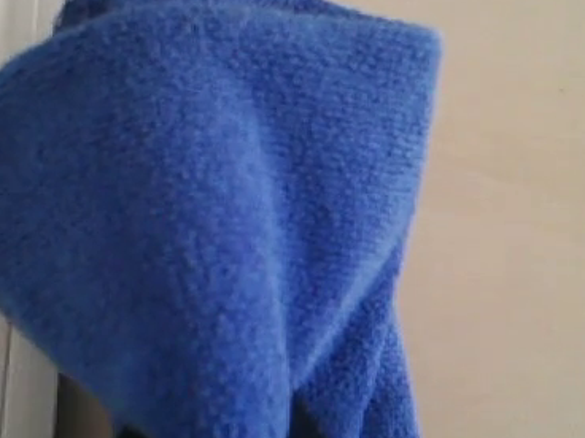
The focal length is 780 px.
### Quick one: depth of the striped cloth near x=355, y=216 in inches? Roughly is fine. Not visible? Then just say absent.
absent

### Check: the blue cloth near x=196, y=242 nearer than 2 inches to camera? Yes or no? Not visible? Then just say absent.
No

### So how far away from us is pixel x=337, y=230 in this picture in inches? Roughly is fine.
About 4 inches

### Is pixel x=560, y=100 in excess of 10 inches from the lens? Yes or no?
No

